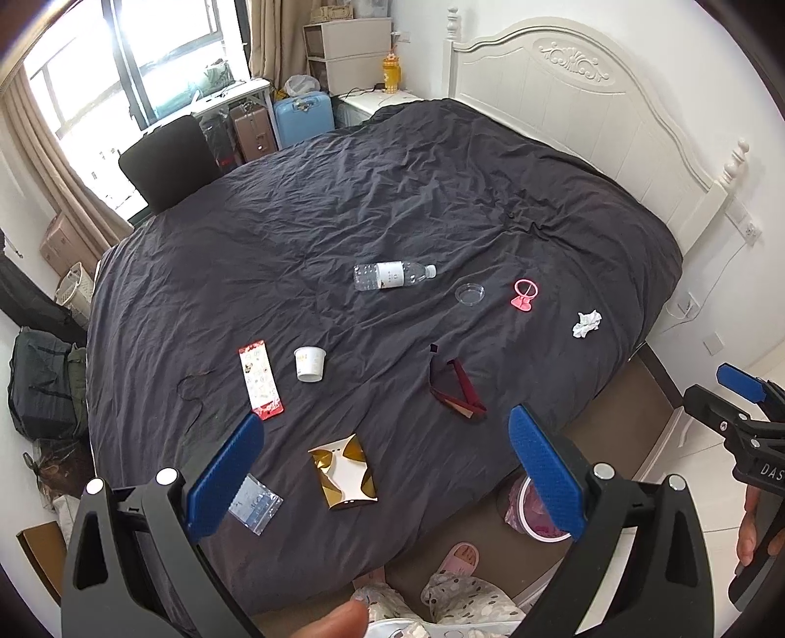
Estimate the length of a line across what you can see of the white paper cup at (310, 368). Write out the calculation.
True size ≈ 7.6 cm
Opposite edges: (310, 346), (310, 382)
Apparent size = 382 - 346 = 36 px
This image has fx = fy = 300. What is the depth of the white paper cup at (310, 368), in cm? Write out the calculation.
Depth = focal length × true size / apparent size = 300 × 7.6 / 36 = 63.3 cm
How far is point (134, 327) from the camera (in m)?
0.732
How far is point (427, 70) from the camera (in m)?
1.378
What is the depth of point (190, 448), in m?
0.565
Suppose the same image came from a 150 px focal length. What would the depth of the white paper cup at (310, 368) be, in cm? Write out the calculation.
Depth = focal length × true size / apparent size = 150 × 7.6 / 36 = 31.7 cm
